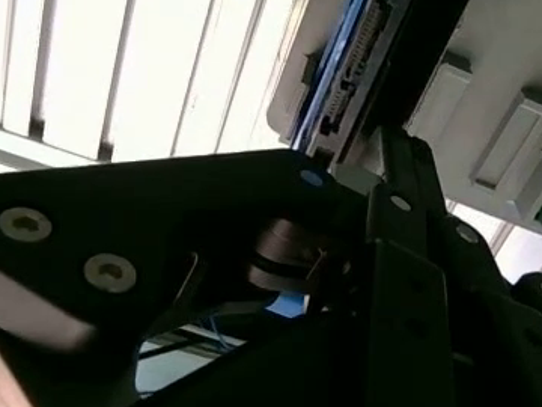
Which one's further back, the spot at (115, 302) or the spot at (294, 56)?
the spot at (294, 56)

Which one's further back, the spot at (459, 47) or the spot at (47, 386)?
the spot at (459, 47)

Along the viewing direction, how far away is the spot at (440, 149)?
31.7cm

